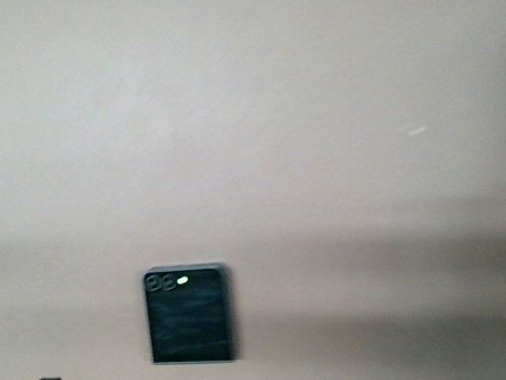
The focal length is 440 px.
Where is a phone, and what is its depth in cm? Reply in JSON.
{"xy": [189, 304], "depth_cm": 37.8}
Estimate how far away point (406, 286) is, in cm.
34.7
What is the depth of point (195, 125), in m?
0.36
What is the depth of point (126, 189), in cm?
37.7
